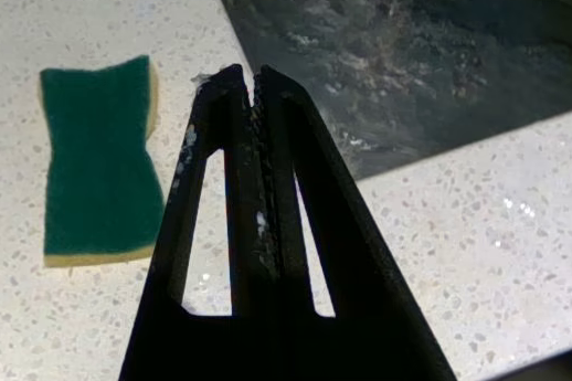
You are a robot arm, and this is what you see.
<question>Of two statements, 'the green-and-yellow sponge is left of the centre' and 'the green-and-yellow sponge is right of the centre', which is false, the first or the second?</question>
<answer>The second.</answer>
<question>From which side should air be blown at the green-and-yellow sponge to move it toward the photo's middle, left or right?</question>
<answer>Left.</answer>
